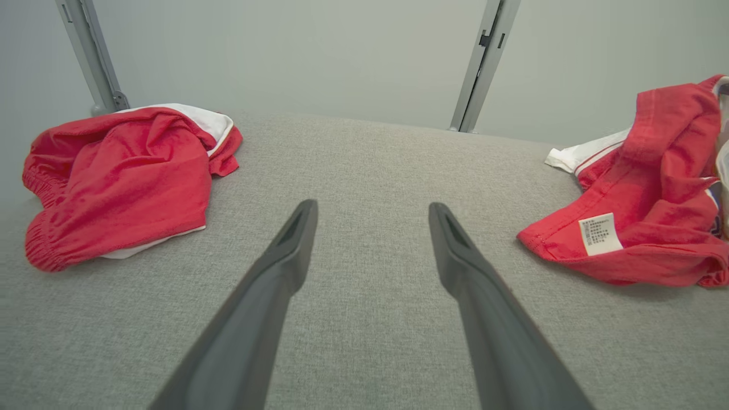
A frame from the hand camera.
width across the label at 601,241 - 2.6 centimetres
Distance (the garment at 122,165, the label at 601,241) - 38.9 centimetres
